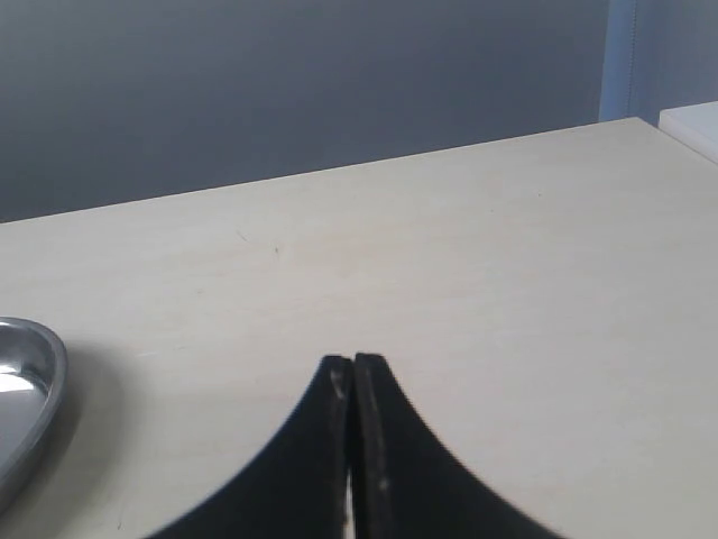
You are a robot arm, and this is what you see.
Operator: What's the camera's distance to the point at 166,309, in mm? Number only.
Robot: 453
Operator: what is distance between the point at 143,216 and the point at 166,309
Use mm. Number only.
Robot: 189
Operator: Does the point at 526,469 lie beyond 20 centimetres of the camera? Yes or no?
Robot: yes
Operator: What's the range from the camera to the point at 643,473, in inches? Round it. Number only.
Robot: 11
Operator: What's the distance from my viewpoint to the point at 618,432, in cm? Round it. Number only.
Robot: 30
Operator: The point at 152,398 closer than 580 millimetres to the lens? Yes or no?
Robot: yes
